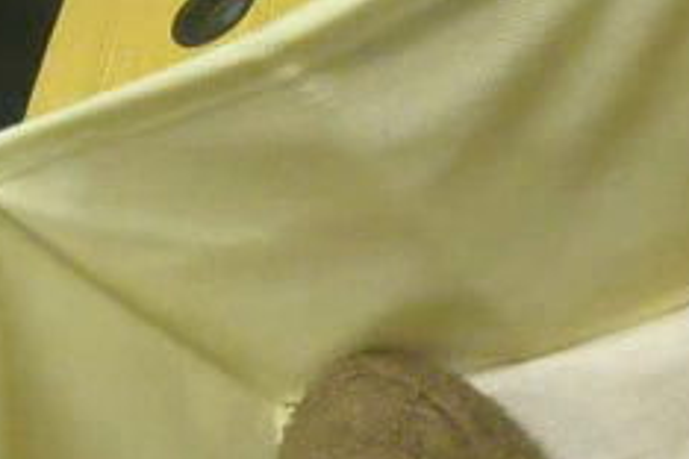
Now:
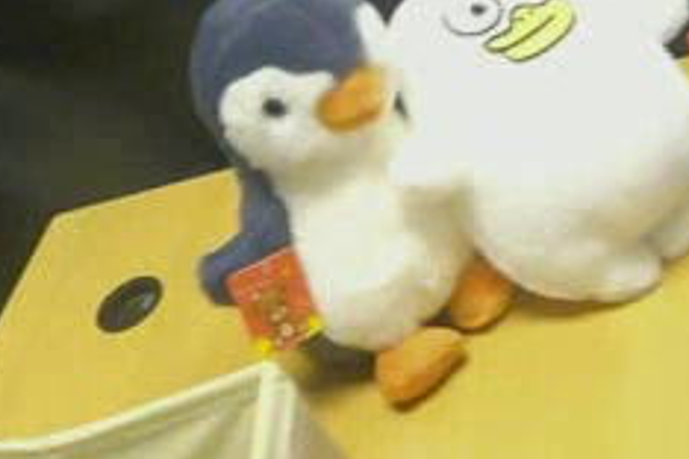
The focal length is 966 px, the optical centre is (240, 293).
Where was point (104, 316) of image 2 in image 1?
[182, 30]
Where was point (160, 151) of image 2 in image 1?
out of view
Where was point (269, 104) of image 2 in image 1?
out of view
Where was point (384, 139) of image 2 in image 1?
out of view
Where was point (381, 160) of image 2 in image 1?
out of view
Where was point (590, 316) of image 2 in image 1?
out of view
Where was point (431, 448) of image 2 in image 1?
out of view
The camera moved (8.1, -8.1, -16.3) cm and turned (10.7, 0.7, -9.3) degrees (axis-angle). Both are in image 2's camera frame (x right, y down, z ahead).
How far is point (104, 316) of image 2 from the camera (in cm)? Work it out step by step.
Same point in image 1: (182, 30)
Lens distortion: too large to triangulate
Estimated depth ≈ 70.3 cm
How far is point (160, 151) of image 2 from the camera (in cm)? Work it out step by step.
Same point in image 1: out of view, so can't triangulate
Estimated depth ≈ 80.8 cm
